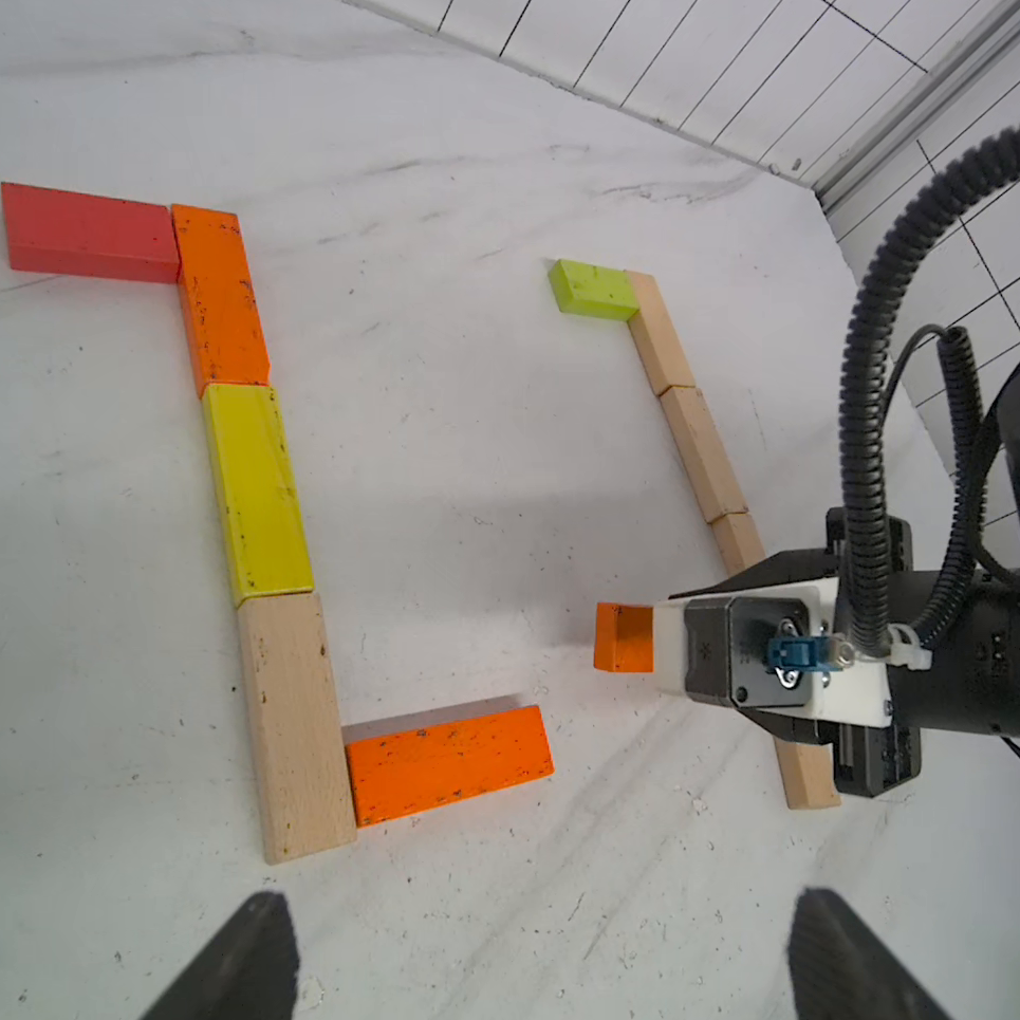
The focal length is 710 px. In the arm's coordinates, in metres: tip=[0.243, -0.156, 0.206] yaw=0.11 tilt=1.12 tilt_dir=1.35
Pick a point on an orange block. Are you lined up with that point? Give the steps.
Orange block: pixel (424, 768)
Spot straight below the gripper: (203, 958)
Error right in the image ≈ 0.066 m
Error up in the image ≈ 0.061 m
Image right, in the arm's axes = (cos(yaw), sin(yaw)) = (cos(0.11), sin(0.11)) = (0.994, 0.110)
Image up, in the arm's axes = (-sin(yaw), cos(yaw)) = (-0.110, 0.994)
Move = error right × image right + error up × image up = 0.066 × (0.994, 0.110) + 0.061 × (-0.110, 0.994) = (0.059, 0.068) m
New position = tip + move = (0.243, -0.156) + (0.059, 0.068) = (0.302, -0.088) m
Length of the move = √(0.059² + 0.068²) = 0.090 m
Lined up (within 0.02 m)? 0.090 ≥ 0.02, so no
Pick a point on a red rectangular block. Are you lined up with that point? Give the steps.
Red rectangular block: pixel (86, 236)
Spot straight below the gripper: (203, 958)
Error right in the image ≈ -0.103 m
Error up in the image ≈ 0.234 m
Image right, in the arm's axes = (cos(yaw), sin(yaw)) = (cos(0.11), sin(0.11)) = (0.994, 0.110)
Image up, in the arm's axes = (-sin(yaw), cos(yaw)) = (-0.110, 0.994)
Move = error right × image right + error up × image up = -0.103 × (0.994, 0.110) + 0.234 × (-0.110, 0.994) = (-0.128, 0.221) m
New position = tip + move = (0.243, -0.156) + (-0.128, 0.221) = (0.115, 0.065) m
Length of the move = √((-0.128)² + 0.221²) = 0.255 m
Lined up (within 0.02 m)? 0.255 ≥ 0.02, so no
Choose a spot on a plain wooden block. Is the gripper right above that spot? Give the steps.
Plain wooden block: pixel (283, 645)
Spot straight below the gripper: (203, 958)
Error right in the image ≈ 0.003 m
Error up in the image ≈ 0.095 m
Image right, in the arm's axes = (cos(yaw), sin(yaw)) = (cos(0.11), sin(0.11)) = (0.994, 0.110)
Image up, in the arm's axes = (-sin(yaw), cos(yaw)) = (-0.110, 0.994)
Move = error right × image right + error up × image up = 0.003 × (0.994, 0.110) + 0.095 × (-0.110, 0.994) = (-0.007, 0.095) m
New position = tip + move = (0.243, -0.156) + (-0.007, 0.095) = (0.236, -0.061) m
Length of the move = √((-0.007)² + 0.095²) = 0.095 m
Lined up (within 0.02 m)? 0.095 ≥ 0.02, so no
